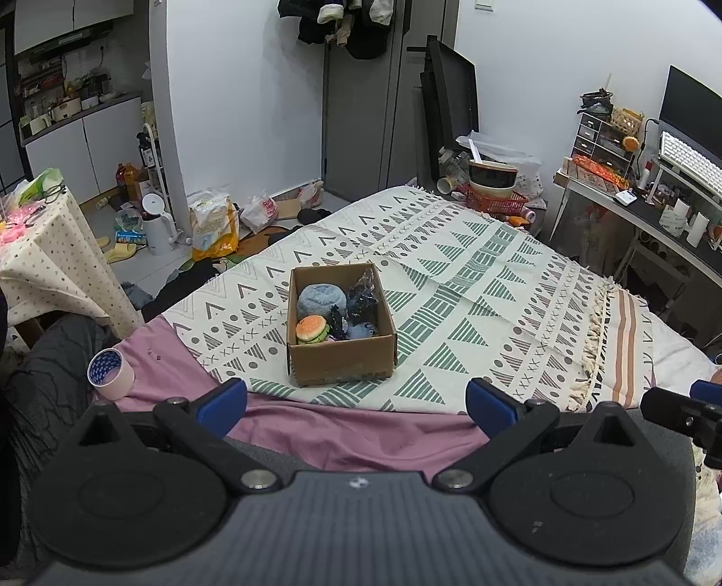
- Work out how far the patterned blanket at pixel (x=451, y=288) is from the camera's viewpoint. [cm] Number only.
= 68.9
- Given 100 cm, is the brown cardboard box at pixel (x=342, y=360) nearer the camera than that? (Y/N)
= Y
- Which sits closer to the camera, the purple sheet at pixel (x=361, y=432) or the surface at (x=133, y=75), in this frame?
= purple sheet at pixel (x=361, y=432)
- What's the difference between how far the floor at pixel (x=153, y=272) is and how far the surface at (x=200, y=432) is from the camera? [cm] Number only.
= 129.8
- Let me check the distance from the grey-blue fluffy toy at pixel (x=321, y=298) to the surface at (x=200, y=432). [cm] Number only.
= 49.1
- What's the spatial distance between the plush burger at pixel (x=312, y=328) and the brown cardboard box at pixel (x=342, y=360)? [cm] Number only.
= 8.2
- Range to the grey-blue fluffy toy at pixel (x=321, y=298)? [cm] Number only.
= 56.3
